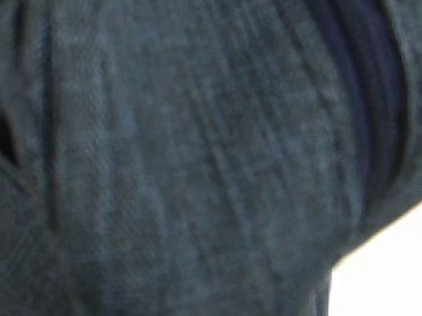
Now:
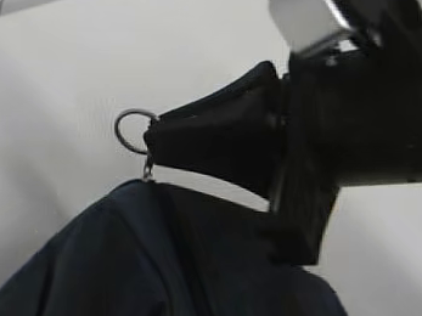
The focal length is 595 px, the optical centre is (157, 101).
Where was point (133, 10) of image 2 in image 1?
out of view
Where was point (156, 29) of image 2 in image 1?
out of view
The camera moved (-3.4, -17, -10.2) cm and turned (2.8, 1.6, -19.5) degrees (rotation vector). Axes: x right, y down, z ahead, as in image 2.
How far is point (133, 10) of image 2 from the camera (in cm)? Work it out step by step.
In image 1: out of view, so can't triangulate
Depth ≈ 56.1 cm
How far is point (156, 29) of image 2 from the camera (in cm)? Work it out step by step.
In image 1: out of view, so can't triangulate
Depth ≈ 56.3 cm
